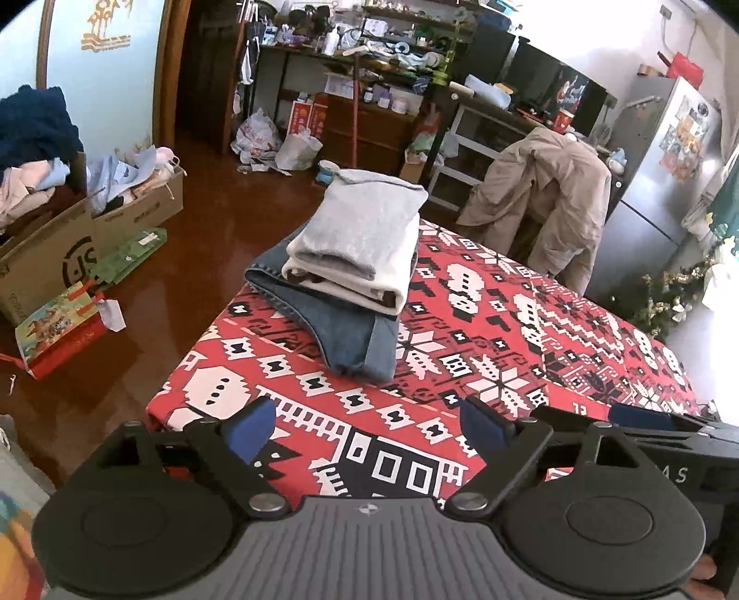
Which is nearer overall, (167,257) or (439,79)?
(167,257)

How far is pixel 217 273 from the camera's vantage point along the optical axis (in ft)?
3.77

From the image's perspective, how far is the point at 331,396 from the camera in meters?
0.34

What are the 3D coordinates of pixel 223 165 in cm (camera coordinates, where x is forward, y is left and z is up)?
(174.0, 85.9, 92.0)

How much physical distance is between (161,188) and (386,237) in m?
1.17

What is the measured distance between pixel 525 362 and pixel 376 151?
5.329 ft

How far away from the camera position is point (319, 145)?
177.0 cm

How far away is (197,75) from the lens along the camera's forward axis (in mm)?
1725

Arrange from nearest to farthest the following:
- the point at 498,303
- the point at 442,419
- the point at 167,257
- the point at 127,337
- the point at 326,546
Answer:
the point at 326,546
the point at 442,419
the point at 498,303
the point at 127,337
the point at 167,257

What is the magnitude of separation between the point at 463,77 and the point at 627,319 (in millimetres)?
1499

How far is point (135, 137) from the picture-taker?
1.15 m

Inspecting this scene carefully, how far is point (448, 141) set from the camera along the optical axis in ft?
5.61

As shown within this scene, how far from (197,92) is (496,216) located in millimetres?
2134

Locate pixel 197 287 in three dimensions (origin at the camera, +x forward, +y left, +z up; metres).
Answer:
(1.077, 0.593, 0.120)

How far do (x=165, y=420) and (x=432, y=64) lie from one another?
6.343 feet

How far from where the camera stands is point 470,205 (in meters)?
1.37

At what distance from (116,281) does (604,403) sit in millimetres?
1373

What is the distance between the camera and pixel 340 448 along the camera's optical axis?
0.30m

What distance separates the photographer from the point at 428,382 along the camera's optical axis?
387 mm

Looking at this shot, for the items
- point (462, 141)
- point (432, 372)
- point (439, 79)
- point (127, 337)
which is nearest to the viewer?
point (432, 372)

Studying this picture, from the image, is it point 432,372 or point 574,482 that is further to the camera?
point 432,372

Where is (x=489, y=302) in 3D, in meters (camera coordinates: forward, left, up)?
(0.539, -0.196, 0.033)
